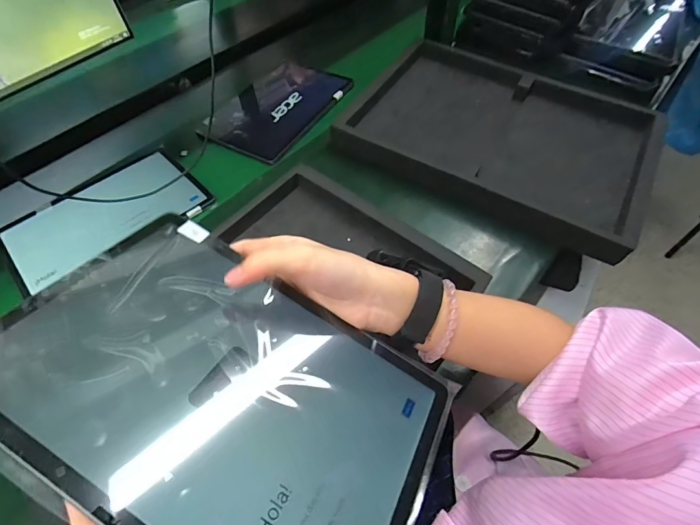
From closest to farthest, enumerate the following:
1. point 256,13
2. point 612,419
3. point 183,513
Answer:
point 183,513 → point 612,419 → point 256,13

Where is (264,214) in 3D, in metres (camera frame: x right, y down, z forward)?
(-0.113, -0.063, 0.489)

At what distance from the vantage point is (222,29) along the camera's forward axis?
3.211ft

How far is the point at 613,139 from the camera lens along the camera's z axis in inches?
21.41

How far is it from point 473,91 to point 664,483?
579mm

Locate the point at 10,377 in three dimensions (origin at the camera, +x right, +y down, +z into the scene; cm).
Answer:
(-17.8, 6.1, 19.5)

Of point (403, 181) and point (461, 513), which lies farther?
point (403, 181)

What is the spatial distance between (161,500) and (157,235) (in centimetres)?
17.4

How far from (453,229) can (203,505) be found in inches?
16.40

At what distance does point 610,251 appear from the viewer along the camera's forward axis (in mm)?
458

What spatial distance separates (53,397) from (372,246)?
0.334 metres

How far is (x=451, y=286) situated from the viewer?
29.7cm

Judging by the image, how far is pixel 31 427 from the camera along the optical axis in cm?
18.4

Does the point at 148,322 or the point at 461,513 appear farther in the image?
the point at 461,513

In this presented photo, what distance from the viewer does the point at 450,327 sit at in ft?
0.938

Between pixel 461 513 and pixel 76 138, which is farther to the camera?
pixel 76 138

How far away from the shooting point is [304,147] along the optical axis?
0.554 metres

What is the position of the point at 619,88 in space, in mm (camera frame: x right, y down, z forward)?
(484, -311, 668)

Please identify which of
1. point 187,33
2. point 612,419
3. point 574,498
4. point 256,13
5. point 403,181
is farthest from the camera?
point 256,13

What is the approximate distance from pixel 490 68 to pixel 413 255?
1.323 ft

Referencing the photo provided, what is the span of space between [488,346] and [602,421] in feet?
0.295

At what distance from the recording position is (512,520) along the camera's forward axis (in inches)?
10.58

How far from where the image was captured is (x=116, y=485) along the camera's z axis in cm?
17.9
